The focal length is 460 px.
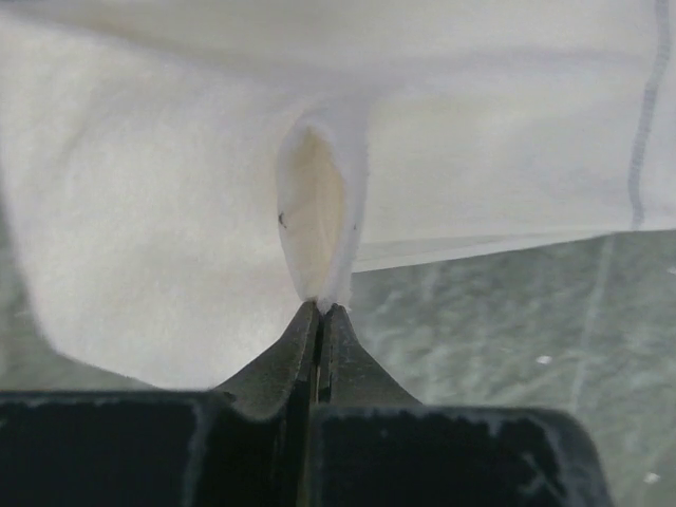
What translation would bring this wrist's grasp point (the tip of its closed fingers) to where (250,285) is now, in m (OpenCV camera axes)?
(-0.047, 0.000, 0.117)

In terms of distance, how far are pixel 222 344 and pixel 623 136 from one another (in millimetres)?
261

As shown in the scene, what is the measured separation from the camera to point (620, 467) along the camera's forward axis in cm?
34.6

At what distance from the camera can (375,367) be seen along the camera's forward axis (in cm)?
9.1

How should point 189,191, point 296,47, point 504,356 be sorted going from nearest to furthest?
1. point 296,47
2. point 189,191
3. point 504,356

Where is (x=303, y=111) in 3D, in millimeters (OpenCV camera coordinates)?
(-17, -72, 232)

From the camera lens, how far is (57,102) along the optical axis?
222mm

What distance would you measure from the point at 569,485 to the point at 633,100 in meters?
0.276

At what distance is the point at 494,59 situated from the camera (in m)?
0.230

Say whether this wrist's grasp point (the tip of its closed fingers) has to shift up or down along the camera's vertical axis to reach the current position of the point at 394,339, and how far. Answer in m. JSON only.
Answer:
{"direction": "down", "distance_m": 0.036}

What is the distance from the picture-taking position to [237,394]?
75 millimetres

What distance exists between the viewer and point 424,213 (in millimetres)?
258

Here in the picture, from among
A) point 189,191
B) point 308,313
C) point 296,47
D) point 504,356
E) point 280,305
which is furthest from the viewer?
point 504,356

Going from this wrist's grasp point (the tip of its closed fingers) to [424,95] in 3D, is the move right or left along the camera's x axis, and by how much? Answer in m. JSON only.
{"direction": "right", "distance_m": 0.048}

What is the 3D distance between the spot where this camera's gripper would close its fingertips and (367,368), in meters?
0.060

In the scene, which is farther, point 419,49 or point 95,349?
point 95,349

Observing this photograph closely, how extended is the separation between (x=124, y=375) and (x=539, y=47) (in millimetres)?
300

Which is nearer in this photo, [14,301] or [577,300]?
[14,301]

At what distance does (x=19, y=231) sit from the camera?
0.799 feet

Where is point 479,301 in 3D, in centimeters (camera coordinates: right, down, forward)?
(8.8, 3.0, 28.2)

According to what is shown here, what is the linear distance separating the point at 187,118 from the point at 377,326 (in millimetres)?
160

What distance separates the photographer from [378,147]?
0.792 ft

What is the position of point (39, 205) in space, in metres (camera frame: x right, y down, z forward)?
(-0.156, -0.025, 0.239)

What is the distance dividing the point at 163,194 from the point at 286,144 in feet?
0.234

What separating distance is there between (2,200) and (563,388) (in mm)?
361

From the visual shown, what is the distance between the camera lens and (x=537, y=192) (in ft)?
0.848

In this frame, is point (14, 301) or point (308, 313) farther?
point (14, 301)
